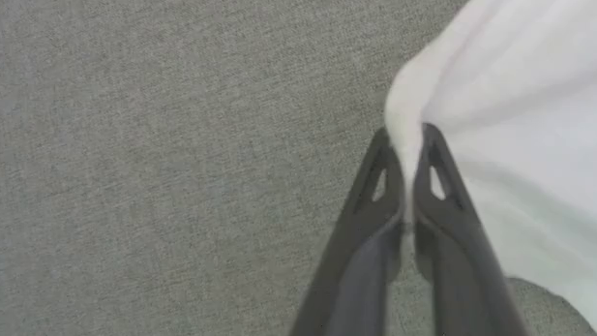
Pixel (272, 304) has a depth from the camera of 0.191 m.
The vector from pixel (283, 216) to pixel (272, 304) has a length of 0.034 m.
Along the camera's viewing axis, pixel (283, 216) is 0.186 m out.
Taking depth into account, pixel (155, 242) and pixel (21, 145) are 0.082 m apart.
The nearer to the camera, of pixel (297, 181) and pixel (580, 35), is pixel (580, 35).
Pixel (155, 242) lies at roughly 0.208 m from the camera.
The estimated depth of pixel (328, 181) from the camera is 0.178 m.
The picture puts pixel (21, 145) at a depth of 0.234 m.
